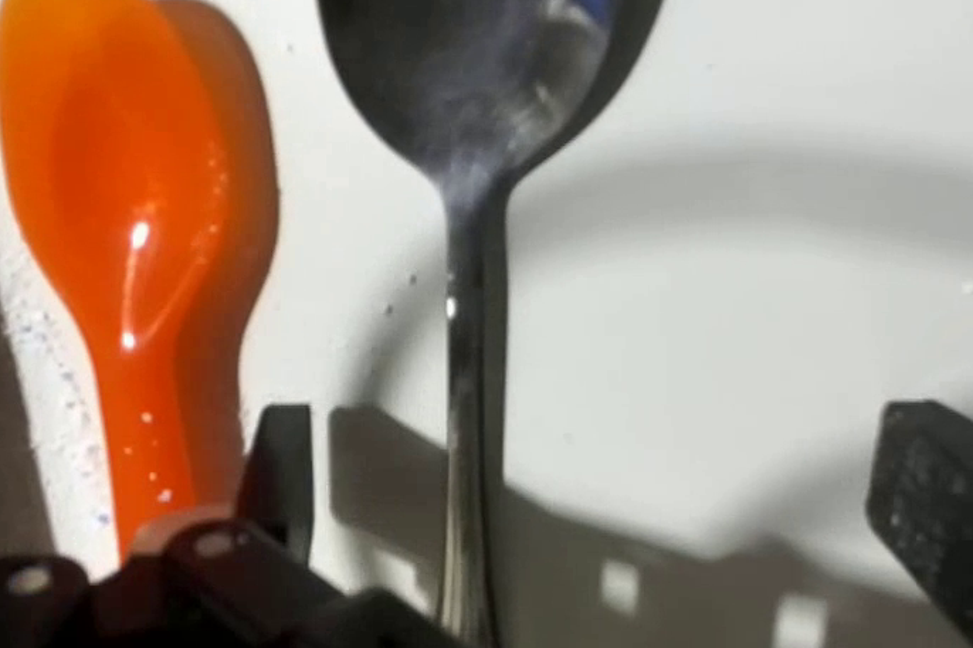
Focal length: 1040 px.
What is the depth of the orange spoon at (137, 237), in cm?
15.8
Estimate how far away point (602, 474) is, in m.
0.17
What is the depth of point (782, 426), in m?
0.16
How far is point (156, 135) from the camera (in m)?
0.15
